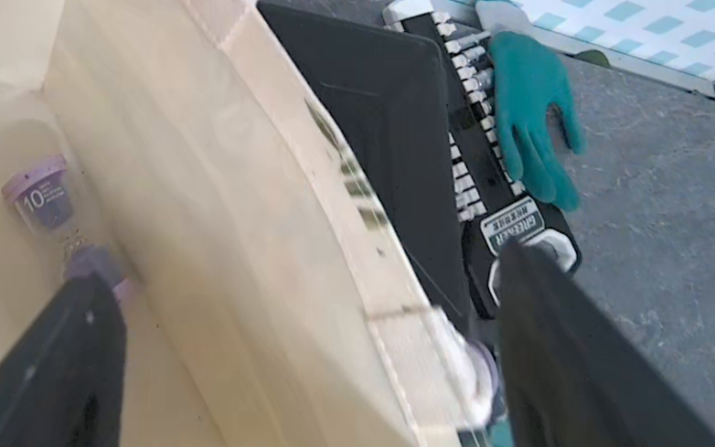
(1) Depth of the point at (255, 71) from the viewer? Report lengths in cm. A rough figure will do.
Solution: 20 centimeters
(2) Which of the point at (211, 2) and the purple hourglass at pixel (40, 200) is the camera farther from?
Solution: the purple hourglass at pixel (40, 200)
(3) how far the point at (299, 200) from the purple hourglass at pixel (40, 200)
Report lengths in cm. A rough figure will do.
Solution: 21 centimeters
